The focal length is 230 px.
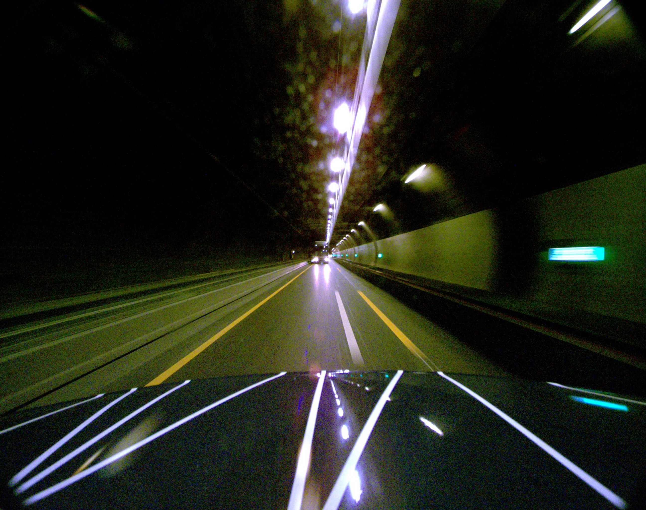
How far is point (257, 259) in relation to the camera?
115ft

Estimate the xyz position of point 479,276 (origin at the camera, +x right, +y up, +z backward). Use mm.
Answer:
(6050, -716, -8815)

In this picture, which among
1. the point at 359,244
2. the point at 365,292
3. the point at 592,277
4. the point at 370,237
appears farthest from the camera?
the point at 359,244

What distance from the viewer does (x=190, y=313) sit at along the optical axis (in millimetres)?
5403

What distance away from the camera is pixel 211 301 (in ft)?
20.8

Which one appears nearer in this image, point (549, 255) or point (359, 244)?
point (549, 255)

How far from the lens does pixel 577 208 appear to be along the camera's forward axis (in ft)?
17.5

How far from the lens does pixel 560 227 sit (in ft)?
19.0

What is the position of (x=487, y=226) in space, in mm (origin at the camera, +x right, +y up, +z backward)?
(6005, 1149, -8359)

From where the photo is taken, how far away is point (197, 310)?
567 cm

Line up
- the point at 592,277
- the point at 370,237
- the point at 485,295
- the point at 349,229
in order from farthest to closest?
the point at 349,229 → the point at 370,237 → the point at 485,295 → the point at 592,277

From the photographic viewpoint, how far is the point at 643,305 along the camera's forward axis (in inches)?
167

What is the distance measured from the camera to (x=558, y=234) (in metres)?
5.90

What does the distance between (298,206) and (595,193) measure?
2676 centimetres

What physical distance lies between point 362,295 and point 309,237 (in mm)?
69195

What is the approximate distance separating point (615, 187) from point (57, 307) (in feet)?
52.1

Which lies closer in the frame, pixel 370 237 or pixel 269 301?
pixel 269 301

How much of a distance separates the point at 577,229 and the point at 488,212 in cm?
281

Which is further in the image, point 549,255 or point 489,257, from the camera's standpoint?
point 489,257

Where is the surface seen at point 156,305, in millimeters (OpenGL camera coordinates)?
(-5998, -1720, -8112)

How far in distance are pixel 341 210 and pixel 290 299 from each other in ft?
38.8

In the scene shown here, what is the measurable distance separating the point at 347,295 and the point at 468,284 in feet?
16.5

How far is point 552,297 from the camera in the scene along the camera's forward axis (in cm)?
591
